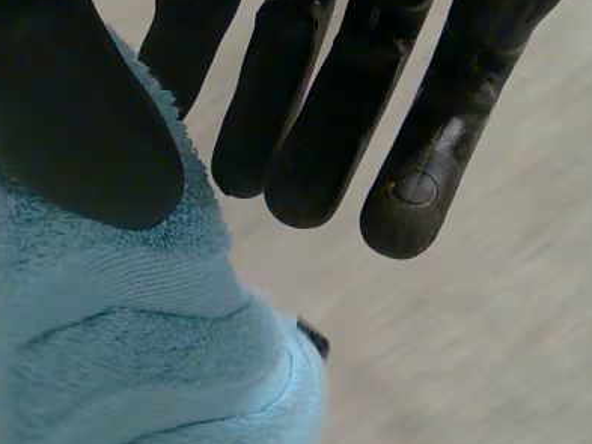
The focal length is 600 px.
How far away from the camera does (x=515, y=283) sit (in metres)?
0.603

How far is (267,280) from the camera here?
2.137 ft

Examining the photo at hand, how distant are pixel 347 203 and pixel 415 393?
20.6 centimetres

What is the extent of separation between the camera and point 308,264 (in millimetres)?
644

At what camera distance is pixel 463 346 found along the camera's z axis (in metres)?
0.609

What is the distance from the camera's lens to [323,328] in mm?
637

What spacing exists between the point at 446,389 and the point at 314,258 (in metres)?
0.186

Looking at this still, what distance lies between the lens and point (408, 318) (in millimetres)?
621

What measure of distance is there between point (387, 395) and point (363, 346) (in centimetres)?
5.4

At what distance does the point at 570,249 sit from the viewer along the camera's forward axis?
0.595 m

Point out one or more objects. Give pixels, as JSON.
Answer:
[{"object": "towel", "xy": [133, 398]}]

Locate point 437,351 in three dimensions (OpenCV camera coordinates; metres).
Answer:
(0.141, 0.131, 0.614)

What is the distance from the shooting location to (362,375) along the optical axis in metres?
0.627

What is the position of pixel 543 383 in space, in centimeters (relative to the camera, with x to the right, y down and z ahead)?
(23.4, 15.5, 59.4)

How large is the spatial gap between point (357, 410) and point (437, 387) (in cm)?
8.4
